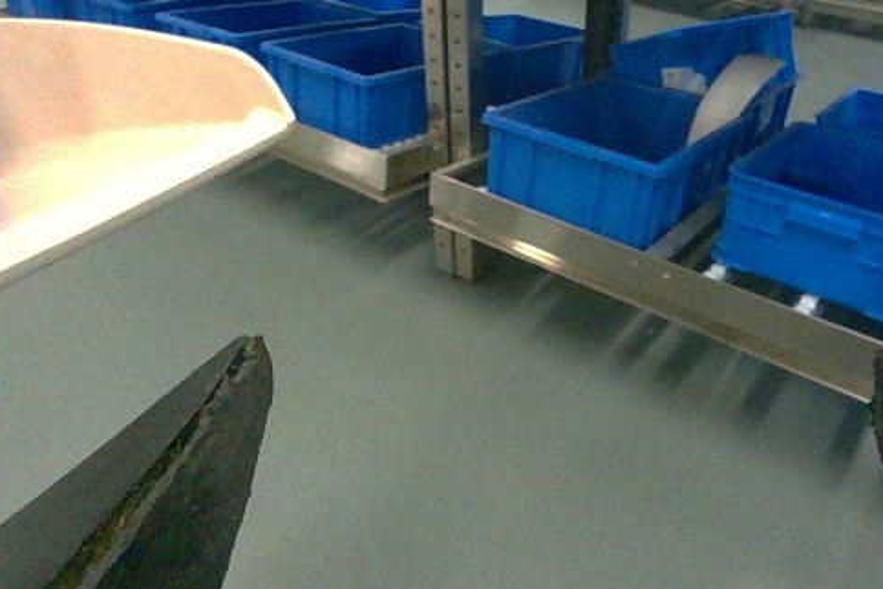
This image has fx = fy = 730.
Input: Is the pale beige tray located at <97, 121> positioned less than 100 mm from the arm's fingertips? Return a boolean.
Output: False
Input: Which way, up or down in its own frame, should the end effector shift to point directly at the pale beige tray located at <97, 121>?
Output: Down
